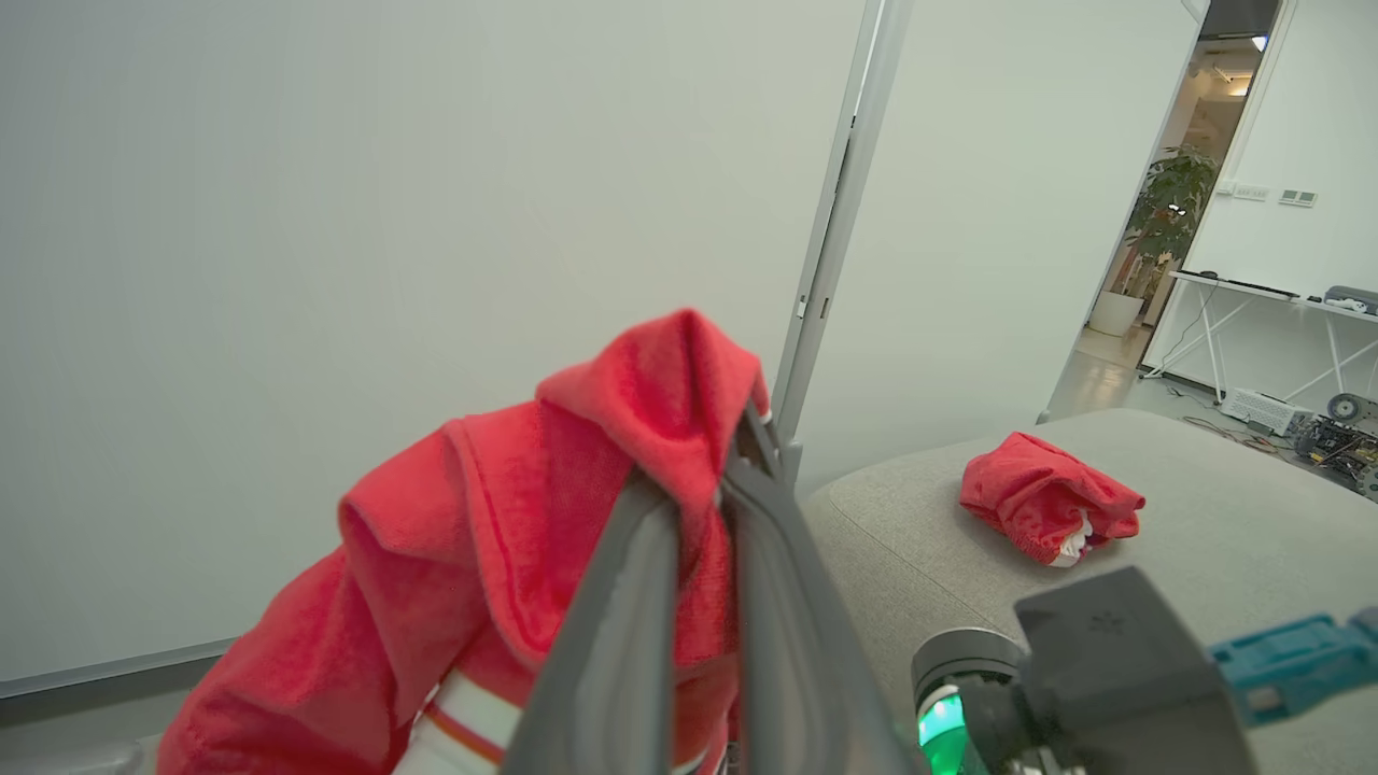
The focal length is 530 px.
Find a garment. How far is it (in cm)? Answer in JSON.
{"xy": [1036, 493], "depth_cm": 45.7}
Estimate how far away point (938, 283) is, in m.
0.970
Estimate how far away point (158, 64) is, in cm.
36.3
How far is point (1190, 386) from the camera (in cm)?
326.8
